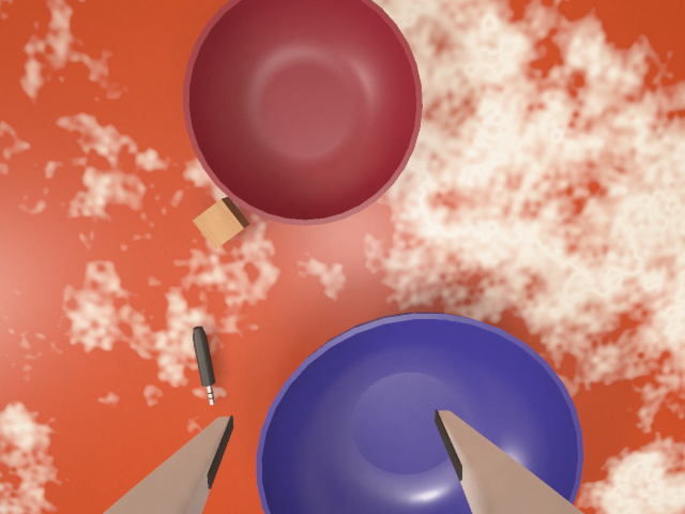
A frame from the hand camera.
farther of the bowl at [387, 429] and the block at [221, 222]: The bowl.
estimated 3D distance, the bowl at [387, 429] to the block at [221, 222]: 164mm.
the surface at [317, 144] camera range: 262mm.
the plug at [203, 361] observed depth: 281mm.
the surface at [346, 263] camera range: 280mm.
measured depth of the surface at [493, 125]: 266mm.
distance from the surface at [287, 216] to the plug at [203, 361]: 105mm.
